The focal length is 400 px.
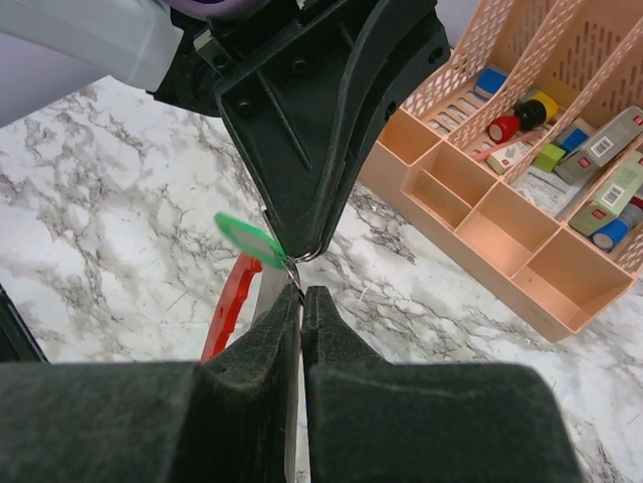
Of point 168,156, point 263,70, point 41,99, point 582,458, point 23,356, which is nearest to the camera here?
point 263,70

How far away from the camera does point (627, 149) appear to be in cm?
49.6

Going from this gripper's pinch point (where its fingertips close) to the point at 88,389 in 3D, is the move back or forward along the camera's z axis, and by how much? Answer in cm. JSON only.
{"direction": "back", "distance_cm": 11.7}

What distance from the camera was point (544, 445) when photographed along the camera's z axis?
3.0 centimetres

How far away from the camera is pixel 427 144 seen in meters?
0.485

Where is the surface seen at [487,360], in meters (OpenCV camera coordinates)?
(0.180, 0.128, 0.431)

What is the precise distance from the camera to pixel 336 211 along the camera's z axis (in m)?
0.169

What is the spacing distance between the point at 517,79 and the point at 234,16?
1.554 feet

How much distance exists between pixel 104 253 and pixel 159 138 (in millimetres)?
187

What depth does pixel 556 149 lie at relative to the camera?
0.529 meters

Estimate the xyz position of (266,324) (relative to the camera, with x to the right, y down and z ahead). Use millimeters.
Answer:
(-14, 21, 101)

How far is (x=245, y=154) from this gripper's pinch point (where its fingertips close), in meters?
0.066

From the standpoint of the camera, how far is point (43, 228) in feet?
1.609

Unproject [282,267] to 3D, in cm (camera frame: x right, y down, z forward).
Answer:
(-1.7, 1.0, 16.6)

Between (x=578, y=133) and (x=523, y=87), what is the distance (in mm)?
101

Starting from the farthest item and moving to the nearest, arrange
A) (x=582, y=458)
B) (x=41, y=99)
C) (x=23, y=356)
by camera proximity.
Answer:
(x=41, y=99) → (x=23, y=356) → (x=582, y=458)

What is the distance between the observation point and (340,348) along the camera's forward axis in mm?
86

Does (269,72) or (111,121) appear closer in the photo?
(269,72)

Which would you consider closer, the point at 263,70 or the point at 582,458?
the point at 263,70

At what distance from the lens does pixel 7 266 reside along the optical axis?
1.528ft

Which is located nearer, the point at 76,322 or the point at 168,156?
the point at 76,322

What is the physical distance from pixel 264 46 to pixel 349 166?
0.065 m

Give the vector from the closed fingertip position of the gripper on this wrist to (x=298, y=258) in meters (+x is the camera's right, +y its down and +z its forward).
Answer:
(-0.003, -0.012, 0.013)

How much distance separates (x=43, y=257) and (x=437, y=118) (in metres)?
0.564

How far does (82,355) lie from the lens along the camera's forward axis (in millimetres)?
419

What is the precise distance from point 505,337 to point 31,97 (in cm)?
75.4

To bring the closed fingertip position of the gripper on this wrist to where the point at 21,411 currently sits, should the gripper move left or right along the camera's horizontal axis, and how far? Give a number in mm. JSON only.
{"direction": "left", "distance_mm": 17}
